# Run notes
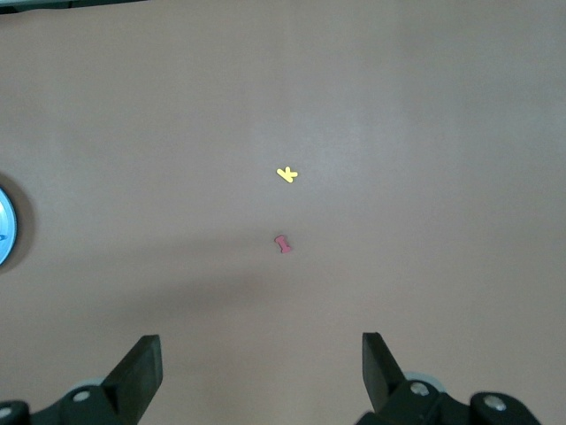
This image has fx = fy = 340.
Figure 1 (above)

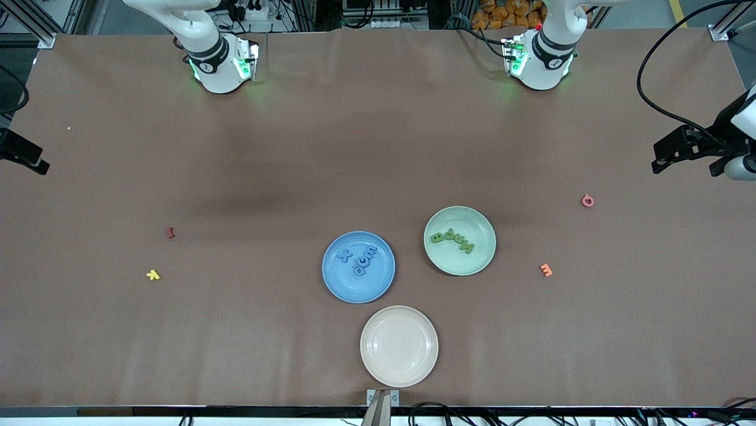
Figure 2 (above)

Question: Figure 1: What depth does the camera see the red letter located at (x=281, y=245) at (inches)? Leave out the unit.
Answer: 24.6

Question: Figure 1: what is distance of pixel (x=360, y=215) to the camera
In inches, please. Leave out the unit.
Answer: 24.7

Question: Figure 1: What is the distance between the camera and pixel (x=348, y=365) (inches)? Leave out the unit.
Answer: 25.4

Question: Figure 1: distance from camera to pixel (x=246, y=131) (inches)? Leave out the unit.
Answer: 24.1

